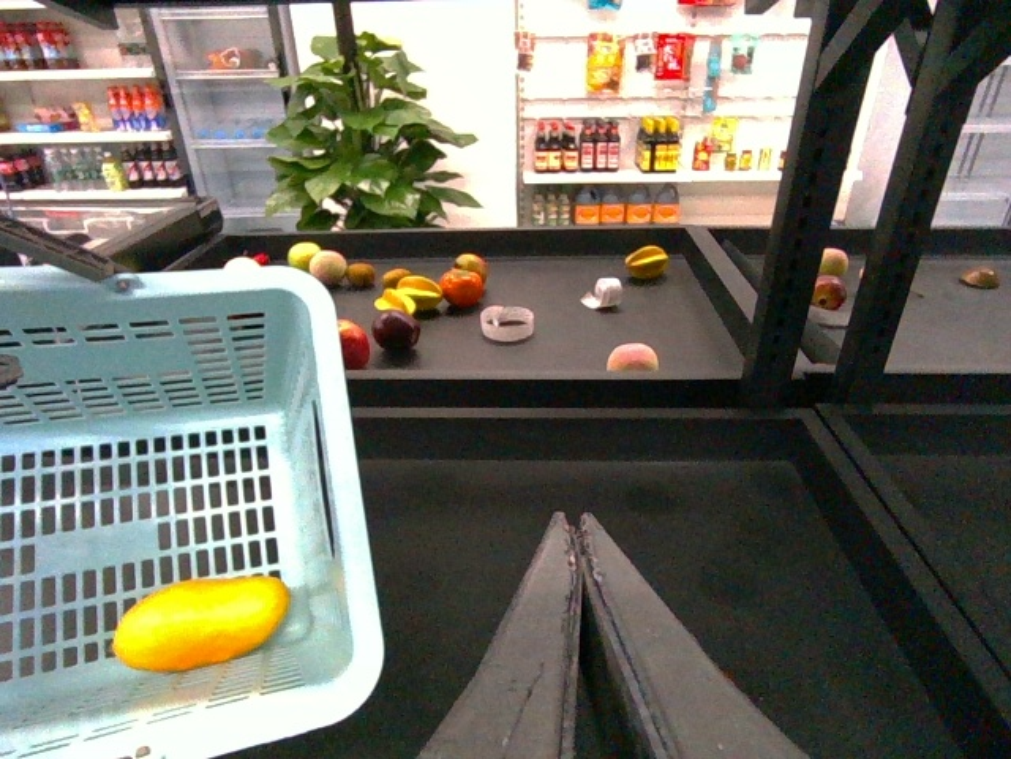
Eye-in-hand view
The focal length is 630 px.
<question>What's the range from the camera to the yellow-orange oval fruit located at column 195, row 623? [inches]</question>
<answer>17.9 inches</answer>
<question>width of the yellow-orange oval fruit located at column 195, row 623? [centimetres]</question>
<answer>6.3 centimetres</answer>
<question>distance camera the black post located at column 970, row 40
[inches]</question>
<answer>24.1 inches</answer>
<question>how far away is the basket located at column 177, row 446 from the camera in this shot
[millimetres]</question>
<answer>545 millimetres</answer>
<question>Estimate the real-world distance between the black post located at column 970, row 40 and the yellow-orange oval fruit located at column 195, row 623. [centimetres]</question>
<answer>86.7 centimetres</answer>
